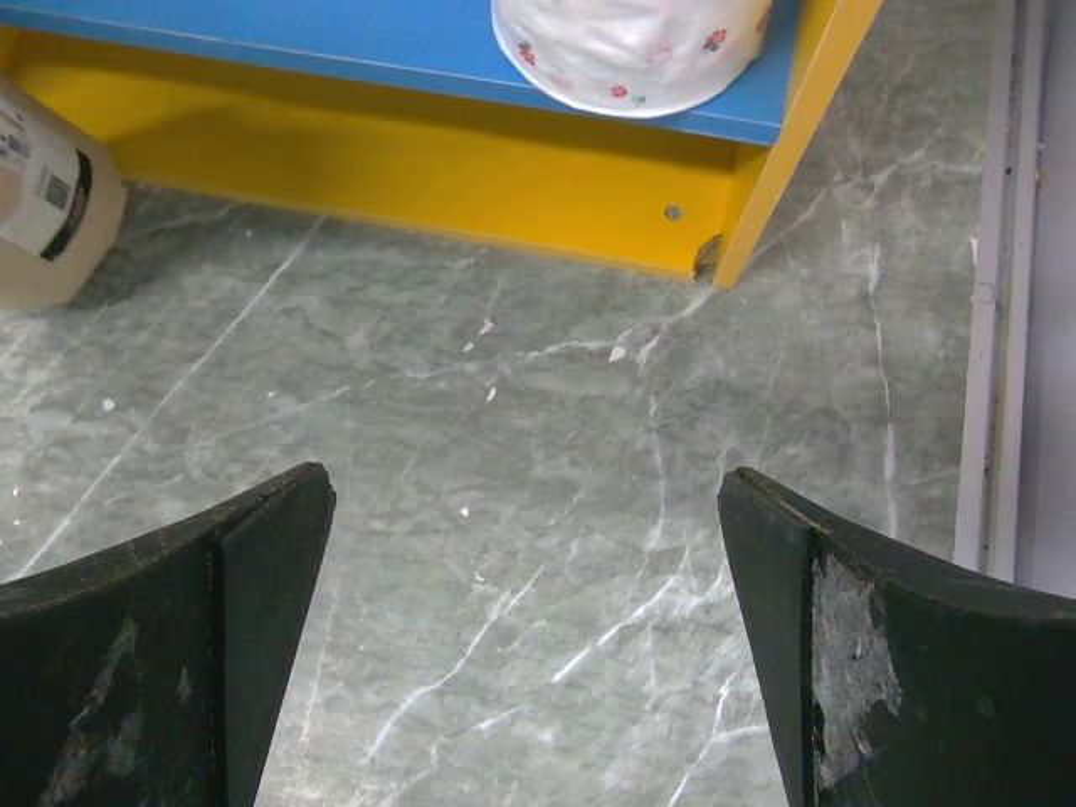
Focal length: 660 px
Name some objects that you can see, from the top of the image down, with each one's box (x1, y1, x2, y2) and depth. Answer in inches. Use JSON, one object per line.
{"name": "yellow and blue shelf", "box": [0, 0, 881, 286], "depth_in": 16.4}
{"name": "translucent plastic bottle", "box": [0, 77, 126, 308], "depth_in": 12.9}

